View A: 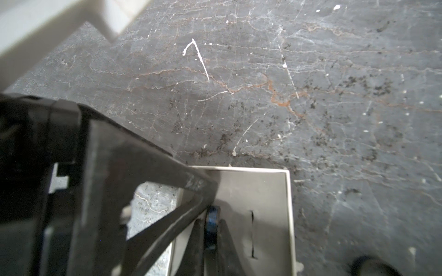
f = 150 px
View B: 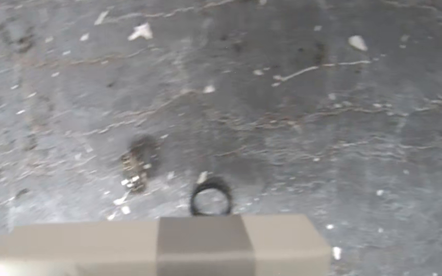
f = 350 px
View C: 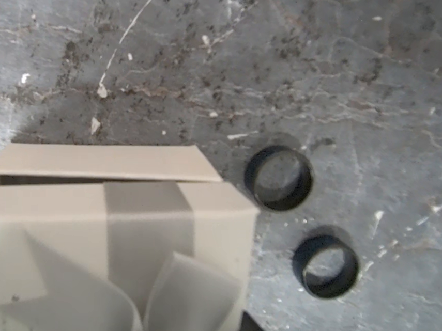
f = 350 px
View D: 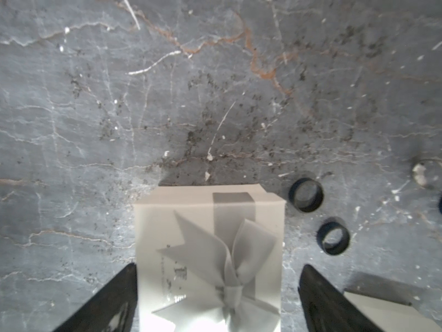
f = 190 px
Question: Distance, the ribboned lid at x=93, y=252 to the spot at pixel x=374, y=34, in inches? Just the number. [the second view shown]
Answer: 7

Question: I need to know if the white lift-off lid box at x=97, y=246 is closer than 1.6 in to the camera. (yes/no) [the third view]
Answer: no

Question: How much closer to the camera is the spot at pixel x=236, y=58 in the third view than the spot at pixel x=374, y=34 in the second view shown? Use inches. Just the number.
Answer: 3

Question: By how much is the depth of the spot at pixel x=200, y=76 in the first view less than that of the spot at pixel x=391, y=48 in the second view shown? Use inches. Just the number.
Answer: 1

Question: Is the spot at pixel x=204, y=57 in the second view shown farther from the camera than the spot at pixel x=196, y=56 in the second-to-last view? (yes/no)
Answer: yes

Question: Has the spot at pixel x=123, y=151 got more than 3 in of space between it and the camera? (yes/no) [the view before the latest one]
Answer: yes

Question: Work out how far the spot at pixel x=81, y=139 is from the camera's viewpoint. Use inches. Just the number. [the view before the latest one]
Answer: 5

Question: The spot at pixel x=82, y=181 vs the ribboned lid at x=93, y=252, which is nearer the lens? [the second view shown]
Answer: ribboned lid at x=93, y=252

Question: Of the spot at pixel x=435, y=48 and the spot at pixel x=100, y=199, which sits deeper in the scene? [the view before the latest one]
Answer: spot at pixel x=435, y=48

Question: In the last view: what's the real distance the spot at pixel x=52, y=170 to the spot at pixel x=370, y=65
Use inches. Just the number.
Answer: 8

